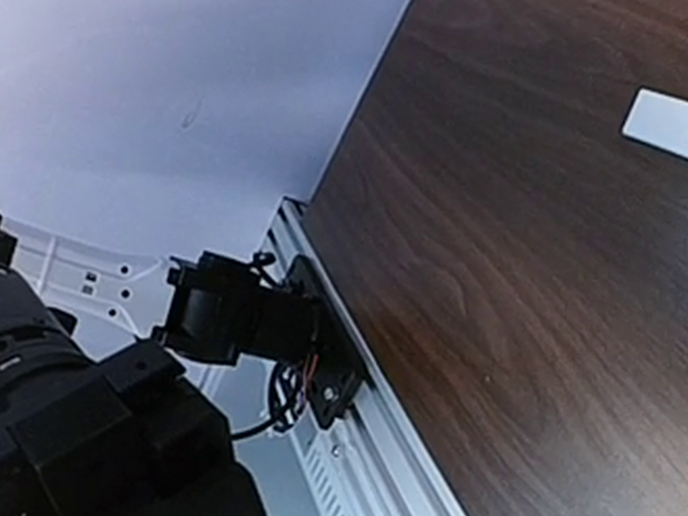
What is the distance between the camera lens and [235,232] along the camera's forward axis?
812mm

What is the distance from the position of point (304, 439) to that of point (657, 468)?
365 millimetres

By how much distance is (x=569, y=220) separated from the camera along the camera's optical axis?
40.1 cm

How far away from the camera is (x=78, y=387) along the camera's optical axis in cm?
15.6

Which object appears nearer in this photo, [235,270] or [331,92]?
[235,270]

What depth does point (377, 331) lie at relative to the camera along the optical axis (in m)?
0.558

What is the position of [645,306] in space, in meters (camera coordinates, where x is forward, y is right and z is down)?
(0.333, 0.150, 0.025)

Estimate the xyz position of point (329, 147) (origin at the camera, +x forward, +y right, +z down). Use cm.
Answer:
(78.7, -1.7, -12.3)

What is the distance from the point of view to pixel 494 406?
413mm

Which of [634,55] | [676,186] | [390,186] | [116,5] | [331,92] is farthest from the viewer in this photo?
[331,92]

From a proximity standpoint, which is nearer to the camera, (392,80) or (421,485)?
(421,485)

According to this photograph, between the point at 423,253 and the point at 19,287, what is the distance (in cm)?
34.5

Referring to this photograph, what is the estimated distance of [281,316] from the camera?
60.2cm

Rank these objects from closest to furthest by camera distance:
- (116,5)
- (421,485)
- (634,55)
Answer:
(634,55)
(421,485)
(116,5)

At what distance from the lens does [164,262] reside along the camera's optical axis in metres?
0.540

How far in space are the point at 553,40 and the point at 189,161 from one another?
0.433m

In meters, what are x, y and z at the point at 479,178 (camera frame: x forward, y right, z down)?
(0.491, 0.095, -0.056)

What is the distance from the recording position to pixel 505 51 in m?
0.506

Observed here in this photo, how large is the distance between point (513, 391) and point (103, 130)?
51.5 cm

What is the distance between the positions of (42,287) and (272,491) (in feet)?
0.941

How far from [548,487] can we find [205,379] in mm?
566

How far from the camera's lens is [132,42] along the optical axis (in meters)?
0.676

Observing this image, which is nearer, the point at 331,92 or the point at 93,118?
the point at 93,118
